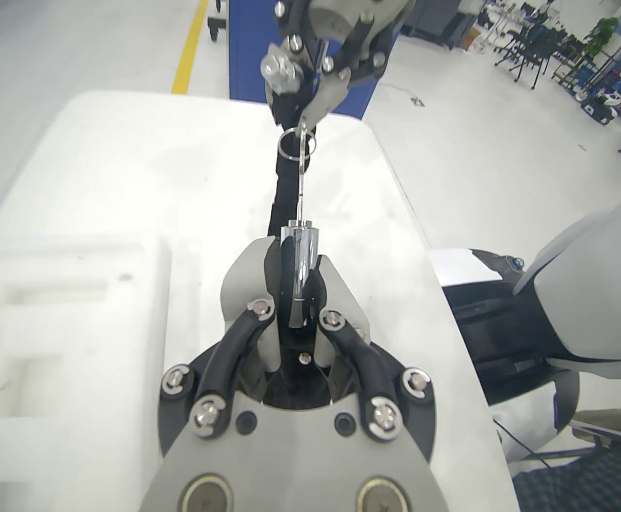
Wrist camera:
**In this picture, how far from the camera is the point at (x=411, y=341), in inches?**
Approximately 11.4 inches.

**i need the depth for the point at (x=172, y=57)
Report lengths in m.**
It's 1.659 meters away.

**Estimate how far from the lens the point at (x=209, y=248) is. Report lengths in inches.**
Looks like 11.7 inches.

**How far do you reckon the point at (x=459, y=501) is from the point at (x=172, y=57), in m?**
Around 2.560 meters, point to point.

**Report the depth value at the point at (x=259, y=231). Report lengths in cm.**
Approximately 32.6 centimeters.

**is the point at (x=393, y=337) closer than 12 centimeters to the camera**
Nope

